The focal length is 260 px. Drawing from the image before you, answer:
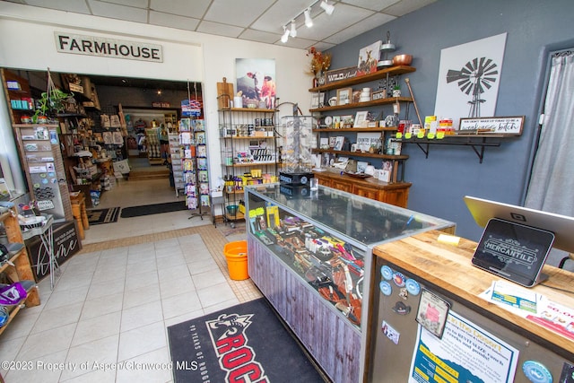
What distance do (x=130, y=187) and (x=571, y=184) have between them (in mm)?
10346

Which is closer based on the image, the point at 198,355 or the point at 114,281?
the point at 198,355

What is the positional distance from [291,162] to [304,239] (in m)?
0.99

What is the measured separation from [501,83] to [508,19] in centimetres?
64

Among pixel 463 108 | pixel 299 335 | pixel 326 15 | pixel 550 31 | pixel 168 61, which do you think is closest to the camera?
pixel 299 335

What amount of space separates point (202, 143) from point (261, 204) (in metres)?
2.79

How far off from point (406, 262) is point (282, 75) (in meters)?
4.90

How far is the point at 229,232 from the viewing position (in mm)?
4555

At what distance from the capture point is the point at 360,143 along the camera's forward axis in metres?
4.51

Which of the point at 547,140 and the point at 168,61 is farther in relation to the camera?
the point at 168,61

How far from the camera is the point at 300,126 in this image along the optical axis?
2.83 metres

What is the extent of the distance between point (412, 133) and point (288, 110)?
2.72 metres

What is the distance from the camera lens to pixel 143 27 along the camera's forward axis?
13.3 ft

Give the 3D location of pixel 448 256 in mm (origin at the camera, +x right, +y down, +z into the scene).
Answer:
(749, 303, 1203)

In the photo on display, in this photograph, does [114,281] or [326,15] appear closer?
[114,281]

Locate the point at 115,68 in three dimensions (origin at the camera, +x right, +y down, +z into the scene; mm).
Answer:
(-2715, -1942, 4109)

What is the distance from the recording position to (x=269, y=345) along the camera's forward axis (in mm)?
2078

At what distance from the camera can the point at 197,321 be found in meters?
2.37

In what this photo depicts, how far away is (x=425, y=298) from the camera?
111cm

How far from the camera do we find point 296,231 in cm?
229

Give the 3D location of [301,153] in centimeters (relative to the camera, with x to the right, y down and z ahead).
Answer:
(16, -41, 282)

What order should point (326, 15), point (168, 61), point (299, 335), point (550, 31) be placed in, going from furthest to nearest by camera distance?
1. point (168, 61)
2. point (326, 15)
3. point (550, 31)
4. point (299, 335)

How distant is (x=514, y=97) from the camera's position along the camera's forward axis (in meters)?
2.65
